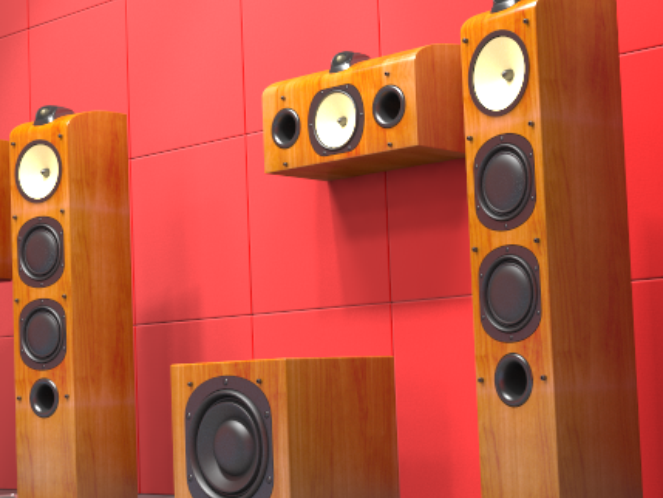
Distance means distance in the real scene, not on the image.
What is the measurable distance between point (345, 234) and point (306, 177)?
0.18m

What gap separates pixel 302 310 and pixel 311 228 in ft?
0.72

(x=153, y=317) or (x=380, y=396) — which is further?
(x=153, y=317)

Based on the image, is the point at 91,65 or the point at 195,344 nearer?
the point at 195,344

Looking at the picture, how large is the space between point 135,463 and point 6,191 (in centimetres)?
95

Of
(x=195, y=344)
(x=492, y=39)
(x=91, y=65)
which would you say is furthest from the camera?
(x=91, y=65)

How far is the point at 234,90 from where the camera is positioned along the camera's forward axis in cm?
385

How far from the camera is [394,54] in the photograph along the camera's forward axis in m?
3.19

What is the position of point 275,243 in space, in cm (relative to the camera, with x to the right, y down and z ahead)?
(-15, -1, 372)

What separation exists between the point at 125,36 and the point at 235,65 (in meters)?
0.51

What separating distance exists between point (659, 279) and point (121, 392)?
1.44 metres

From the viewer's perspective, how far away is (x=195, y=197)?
3.95m

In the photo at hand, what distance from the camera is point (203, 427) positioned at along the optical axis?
117 inches

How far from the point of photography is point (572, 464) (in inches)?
96.8

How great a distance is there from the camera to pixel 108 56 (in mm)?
4242

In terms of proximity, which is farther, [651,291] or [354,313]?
[354,313]

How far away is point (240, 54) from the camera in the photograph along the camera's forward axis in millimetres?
3843

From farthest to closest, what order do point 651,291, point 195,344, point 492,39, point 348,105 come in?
point 195,344
point 348,105
point 651,291
point 492,39

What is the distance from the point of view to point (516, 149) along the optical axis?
2.53 m

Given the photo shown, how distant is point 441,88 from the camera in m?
3.18

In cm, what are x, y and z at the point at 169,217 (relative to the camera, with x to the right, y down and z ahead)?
(-47, -9, 402)

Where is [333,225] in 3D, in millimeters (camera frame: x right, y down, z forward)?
(5, -62, 3575)

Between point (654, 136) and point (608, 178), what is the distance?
41cm
